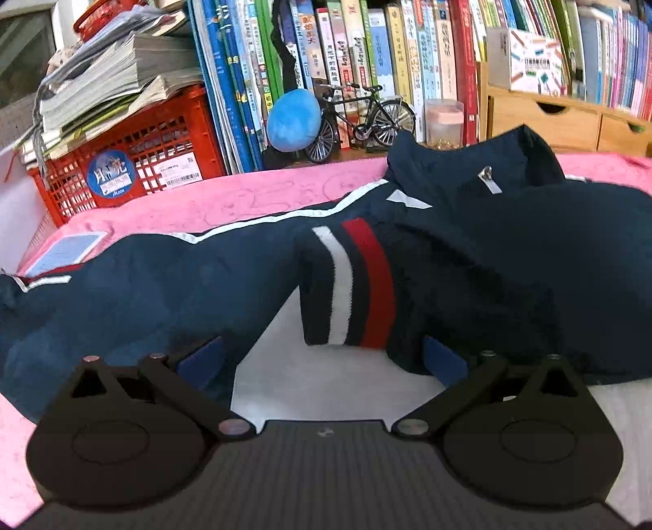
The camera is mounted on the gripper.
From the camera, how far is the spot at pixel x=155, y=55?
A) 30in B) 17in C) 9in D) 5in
C
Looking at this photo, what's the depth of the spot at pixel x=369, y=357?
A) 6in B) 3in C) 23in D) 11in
A
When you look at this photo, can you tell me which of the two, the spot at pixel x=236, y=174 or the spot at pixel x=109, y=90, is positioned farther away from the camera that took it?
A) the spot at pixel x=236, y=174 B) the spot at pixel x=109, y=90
A
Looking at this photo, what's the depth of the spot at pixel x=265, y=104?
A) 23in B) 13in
B
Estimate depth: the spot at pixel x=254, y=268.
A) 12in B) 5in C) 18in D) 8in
D
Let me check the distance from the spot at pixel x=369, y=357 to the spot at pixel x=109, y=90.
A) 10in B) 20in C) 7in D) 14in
D
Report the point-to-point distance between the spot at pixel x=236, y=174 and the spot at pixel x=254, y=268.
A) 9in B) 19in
A
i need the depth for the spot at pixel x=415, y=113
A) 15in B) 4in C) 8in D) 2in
A
